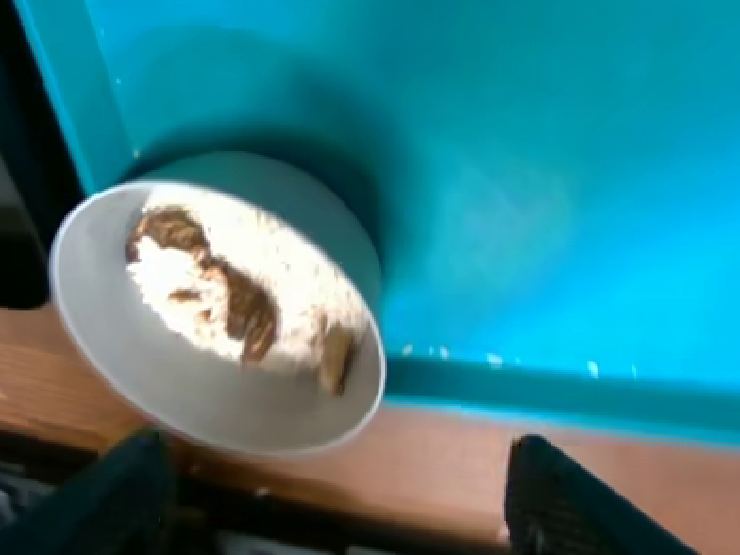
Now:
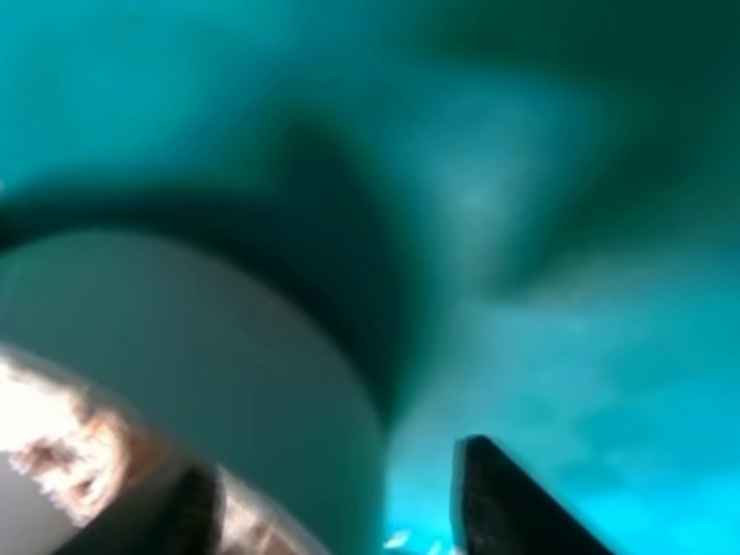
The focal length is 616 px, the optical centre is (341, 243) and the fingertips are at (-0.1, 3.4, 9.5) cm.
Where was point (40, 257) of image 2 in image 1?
[177, 166]
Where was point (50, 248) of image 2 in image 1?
[180, 167]
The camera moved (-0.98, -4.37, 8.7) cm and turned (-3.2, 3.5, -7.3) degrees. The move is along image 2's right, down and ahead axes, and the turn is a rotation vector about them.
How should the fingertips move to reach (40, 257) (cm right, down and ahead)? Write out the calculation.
Match in image 1: (177, 166)
Lens distortion: small
Without the rotation = (177, 166) rotated by (3.2, -3.5, 7.3) degrees = (148, 106)
Shift in y = 106 - 257 = -151 px
Pixels from centre = 106 - 243 = -137 px
Depth = (focal length * move down - pixels from centre * move ahead) / shift = (616 * (-4.37) - (-137) * 8.7) / (-151) = (-2691.92 - (-1191.9)) / (-151) = -1500.02 / (-151) = 9.9 cm
Right of the camera = (x - centre x) * depth / focal length = (40 - 341) * 9.9 / 616 = -4.8 cm
Down from the camera = (y - centre y) * depth / focal length = (257 - 243) * 9.9 / 616 = 0.2 cm
Offset = (right, down, depth) - fingertips = (-4.8, 0.2, 9.9) - (-0.1, 3.4, 9.5) = (-4.7, -3.2, 0.4) cm
Between the fingers? no
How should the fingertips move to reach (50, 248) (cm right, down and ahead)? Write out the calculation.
Match in image 1: (180, 167)
Lens distortion: small
Without the rotation = (180, 167) rotated by (3.2, -3.5, 7.3) degrees = (151, 107)
Shift in y = 107 - 248 = -141 px
Pixels from centre = 107 - 243 = -136 px
Depth = (focal length * move down - pixels from centre * move ahead) / shift = (616 * (-4.37) - (-136) * 8.7) / (-141) = (-2691.92 - (-1183.2)) / (-141) = -1508.72 / (-141) = 10.7 cm
Right of the camera = (x - centre x) * depth / focal length = (50 - 341) * 10.7 / 616 = -5.1 cm
Down from the camera = (y - centre y) * depth / focal length = (248 - 243) * 10.7 / 616 = 0.1 cm
Offset = (right, down, depth) - fingertips = (-5.1, 0.1, 10.7) - (-0.1, 3.4, 9.5) = (-5.0, -3.3, 1.2) cm
Between the fingers? no
